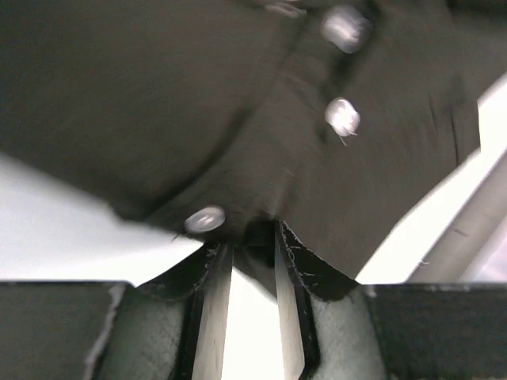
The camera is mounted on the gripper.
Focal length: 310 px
Q: would 2 centimeters of forward travel leave the gripper short of the black cloth at (261, 158)
Return a boolean.
A: True
